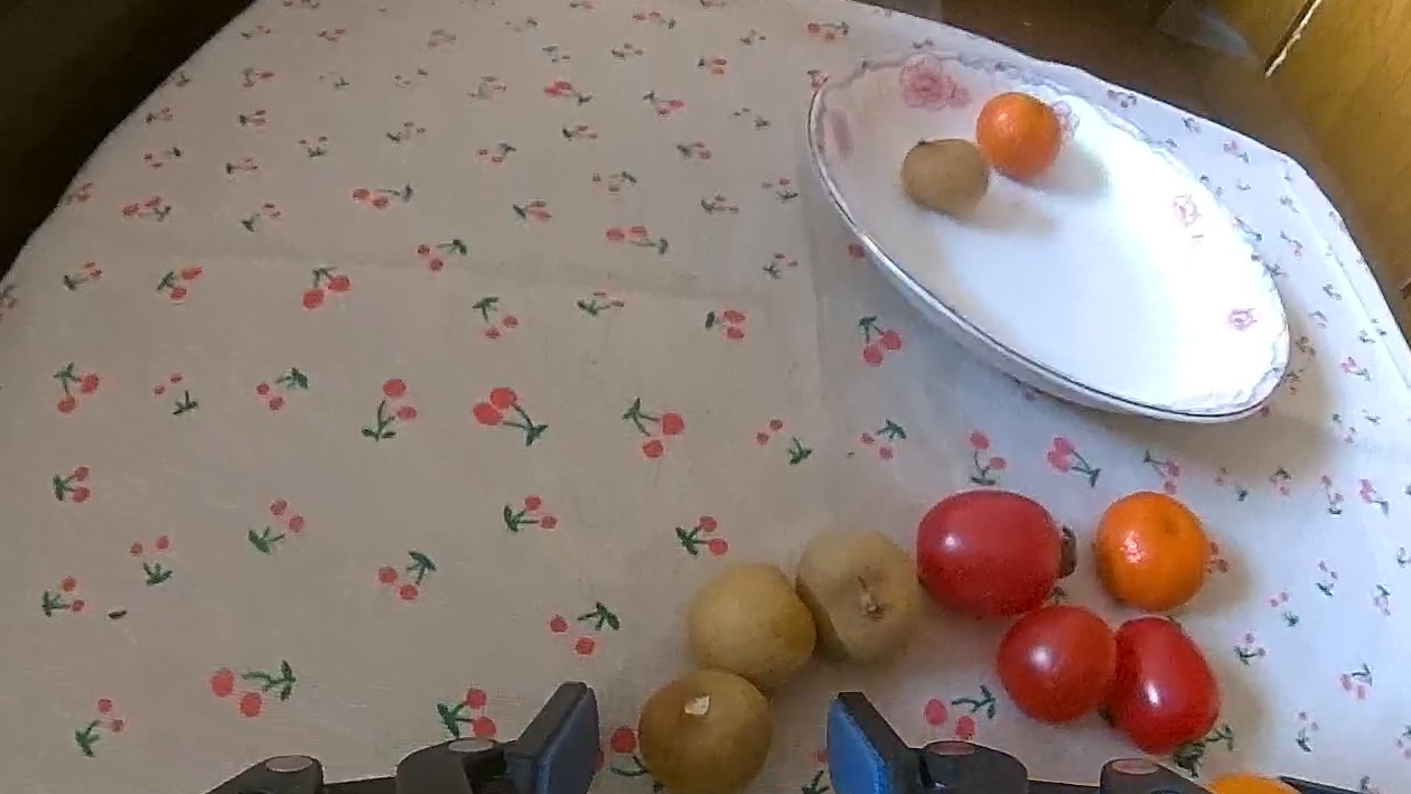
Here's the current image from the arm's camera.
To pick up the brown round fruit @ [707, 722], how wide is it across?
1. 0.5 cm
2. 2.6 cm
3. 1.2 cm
2
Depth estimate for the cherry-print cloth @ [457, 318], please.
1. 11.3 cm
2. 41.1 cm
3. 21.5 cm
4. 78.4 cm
3
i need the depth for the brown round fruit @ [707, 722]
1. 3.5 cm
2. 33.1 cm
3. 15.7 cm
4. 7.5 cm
3
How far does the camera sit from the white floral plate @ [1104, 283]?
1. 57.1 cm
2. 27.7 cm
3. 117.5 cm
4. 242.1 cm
2
